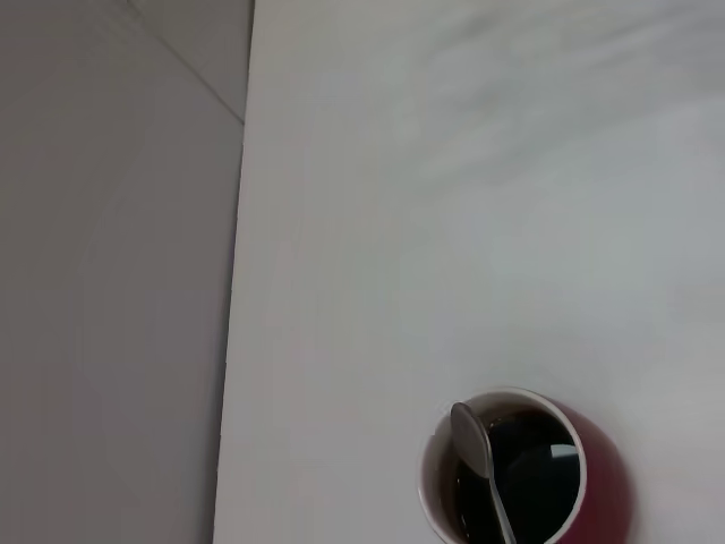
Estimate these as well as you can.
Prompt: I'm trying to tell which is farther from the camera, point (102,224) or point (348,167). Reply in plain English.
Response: Of point (102,224) and point (348,167), the more remote from the camera is point (348,167).

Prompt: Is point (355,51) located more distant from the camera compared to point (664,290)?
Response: Yes.

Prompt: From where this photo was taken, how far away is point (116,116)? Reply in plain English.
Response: Point (116,116) appears at a camera distance of 51.1cm.

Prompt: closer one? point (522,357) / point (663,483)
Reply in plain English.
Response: Of point (522,357) and point (663,483), nearest the camera position is point (663,483).

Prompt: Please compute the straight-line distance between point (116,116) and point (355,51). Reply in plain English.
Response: From point (116,116) to point (355,51) it is 22.6cm.

